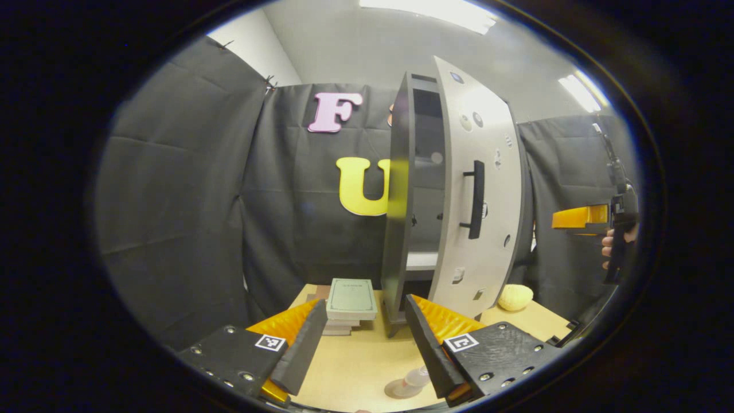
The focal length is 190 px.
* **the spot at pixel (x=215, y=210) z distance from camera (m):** 0.601
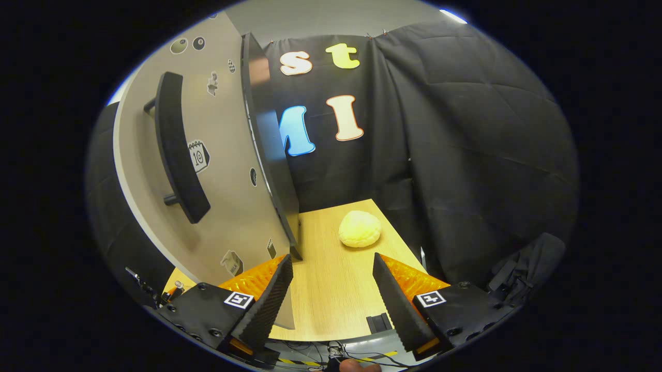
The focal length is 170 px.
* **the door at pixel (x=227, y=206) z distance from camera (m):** 0.191
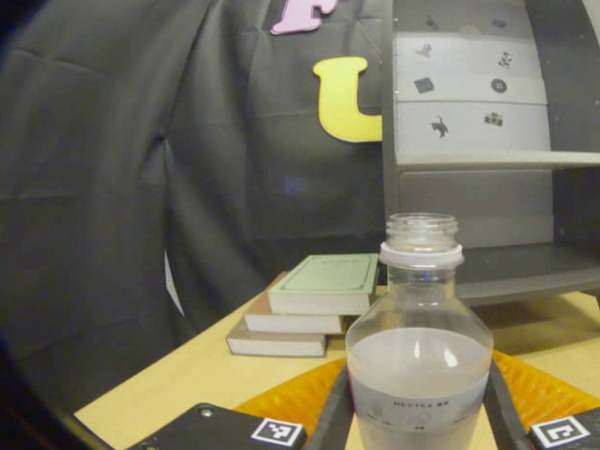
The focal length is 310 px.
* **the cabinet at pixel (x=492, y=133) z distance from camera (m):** 0.544
